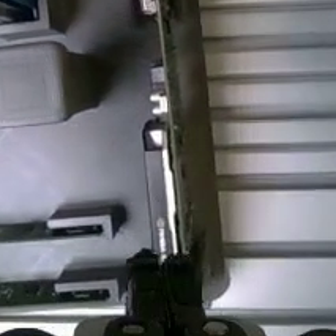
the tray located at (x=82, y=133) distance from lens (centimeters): 35
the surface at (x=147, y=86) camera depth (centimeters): 35
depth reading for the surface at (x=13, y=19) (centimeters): 30
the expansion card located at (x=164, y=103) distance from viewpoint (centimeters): 28
